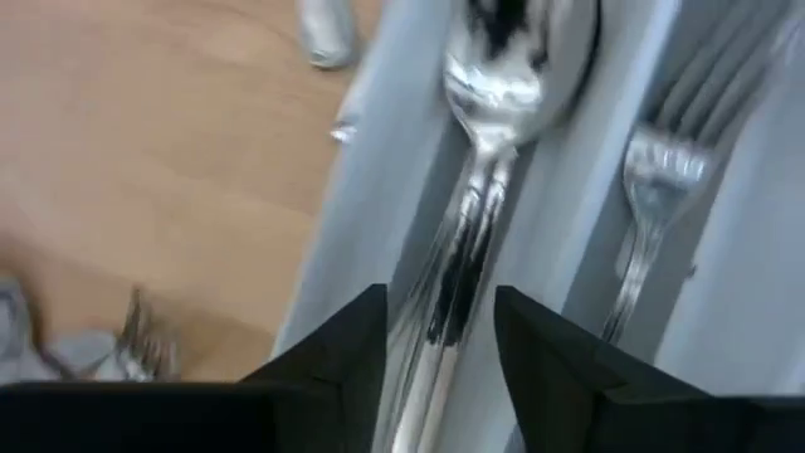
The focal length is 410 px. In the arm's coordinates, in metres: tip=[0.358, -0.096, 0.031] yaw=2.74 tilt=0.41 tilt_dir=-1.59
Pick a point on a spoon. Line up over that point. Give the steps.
Spoon: pixel (518, 54)
Going straight down, the gripper lands at: (449, 286)
Error right in the image ≈ 0.020 m
Error up in the image ≈ 0.067 m
Image right, in the arm's axes = (cos(yaw), sin(yaw)) = (cos(2.74), sin(2.74)) = (-0.920, 0.391)
Image up, in the arm's axes = (-sin(yaw), cos(yaw)) = (-0.391, -0.920)
Move = error right · image right + error up · image up = 0.020 · (-0.920, 0.391) + 0.067 · (-0.391, -0.920) = (-0.045, -0.054) m
New position = tip + move = (0.358, -0.096) + (-0.045, -0.054) = (0.313, -0.150) m
Length of the move = √((-0.045)² + (-0.054)²) = 0.070 m
Lined up before the move (within 0.02 m)? 0.070 ≥ 0.02, so no
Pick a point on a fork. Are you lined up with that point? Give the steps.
Fork: pixel (681, 144)
Going straight down, the gripper lands at: (449, 286)
Error right in the image ≈ 0.070 m
Error up in the image ≈ 0.044 m
Image right, in the arm's axes = (cos(yaw), sin(yaw)) = (cos(2.74), sin(2.74)) = (-0.920, 0.391)
Image up, in the arm's axes = (-sin(yaw), cos(yaw)) = (-0.391, -0.920)
Move = error right · image right + error up · image up = 0.070 · (-0.920, 0.391) + 0.044 · (-0.391, -0.920) = (-0.082, -0.013) m
New position = tip + move = (0.358, -0.096) + (-0.082, -0.013) = (0.276, -0.109) m
Length of the move = √((-0.082)² + (-0.013)²) = 0.083 m
Lined up (within 0.02 m)? 0.083 ≥ 0.02, so no
